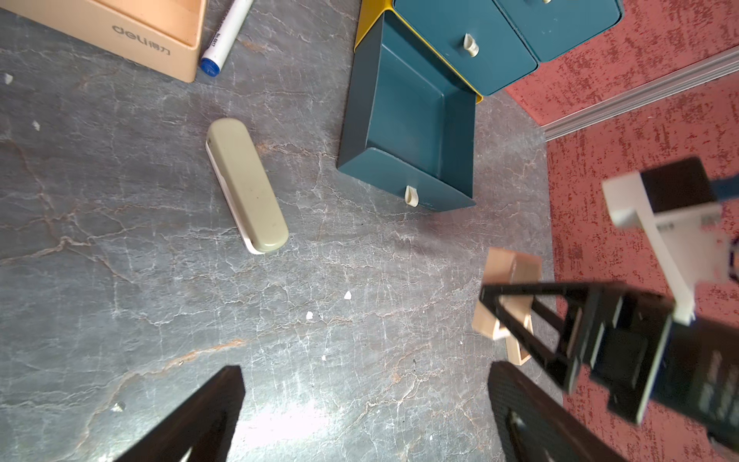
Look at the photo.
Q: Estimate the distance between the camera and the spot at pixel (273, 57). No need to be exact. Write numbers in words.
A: Twenty-eight centimetres
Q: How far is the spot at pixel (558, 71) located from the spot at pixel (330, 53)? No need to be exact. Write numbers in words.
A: Fifty-eight centimetres
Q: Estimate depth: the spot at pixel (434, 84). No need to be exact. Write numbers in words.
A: Forty-two centimetres
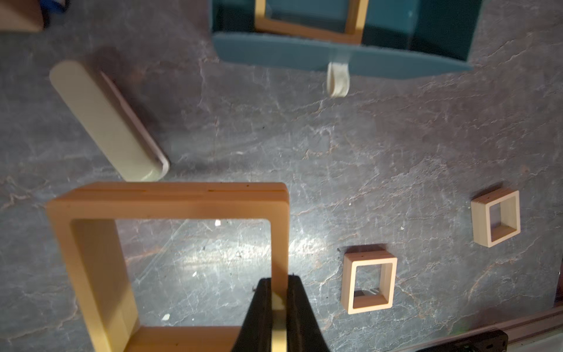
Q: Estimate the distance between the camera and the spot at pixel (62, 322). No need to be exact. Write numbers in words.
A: Twenty centimetres
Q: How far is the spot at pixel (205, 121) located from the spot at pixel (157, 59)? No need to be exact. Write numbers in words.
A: Seven centimetres
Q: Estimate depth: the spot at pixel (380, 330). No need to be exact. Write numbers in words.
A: Thirty centimetres
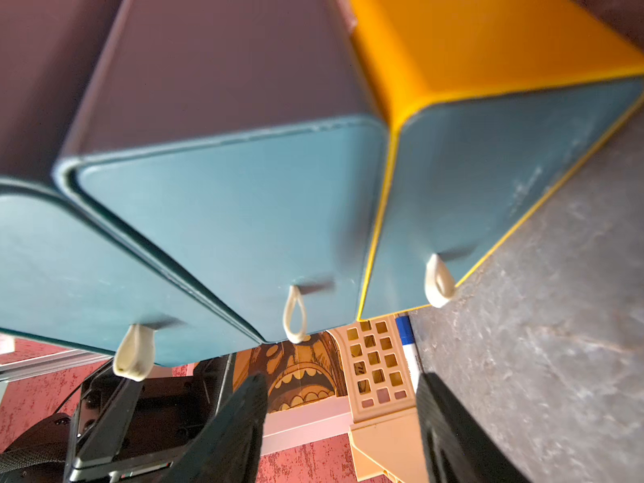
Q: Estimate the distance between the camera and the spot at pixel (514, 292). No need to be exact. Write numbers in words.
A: Fourteen centimetres
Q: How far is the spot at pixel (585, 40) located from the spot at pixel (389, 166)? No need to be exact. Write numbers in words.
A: Six centimetres
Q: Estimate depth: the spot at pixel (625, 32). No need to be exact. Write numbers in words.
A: Seven centimetres
